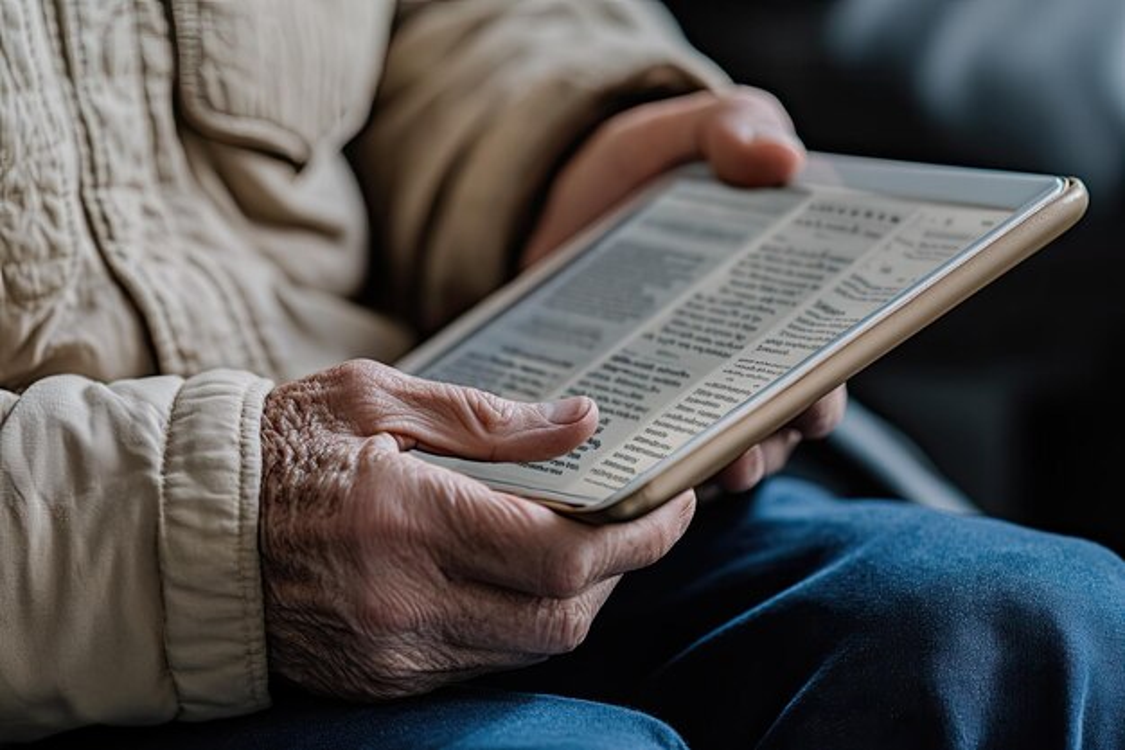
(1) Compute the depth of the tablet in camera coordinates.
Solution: 71.6 cm.
